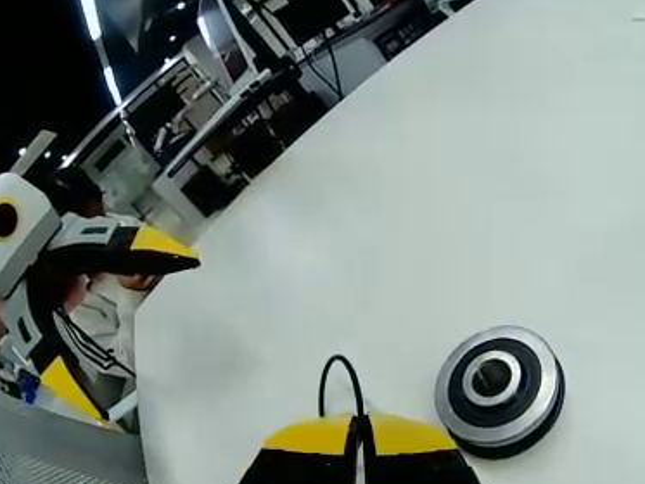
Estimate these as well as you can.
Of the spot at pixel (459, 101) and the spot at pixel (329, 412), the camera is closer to the spot at pixel (329, 412).
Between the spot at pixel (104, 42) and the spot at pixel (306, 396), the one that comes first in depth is the spot at pixel (306, 396).
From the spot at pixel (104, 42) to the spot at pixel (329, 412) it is 4046 millimetres.
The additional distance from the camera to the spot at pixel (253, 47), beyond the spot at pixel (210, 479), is 457 millimetres.
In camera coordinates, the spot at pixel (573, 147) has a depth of 169 millimetres.
